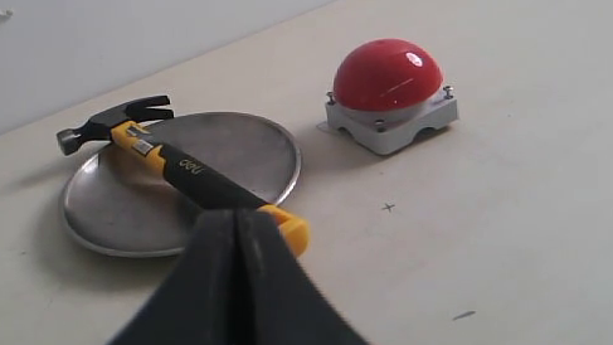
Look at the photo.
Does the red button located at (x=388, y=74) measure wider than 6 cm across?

Yes

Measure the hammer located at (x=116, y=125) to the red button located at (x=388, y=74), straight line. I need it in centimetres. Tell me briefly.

Best guess: 25.1 cm.

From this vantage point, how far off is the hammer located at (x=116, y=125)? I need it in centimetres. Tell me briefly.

The hammer located at (x=116, y=125) sits about 57.8 cm away.

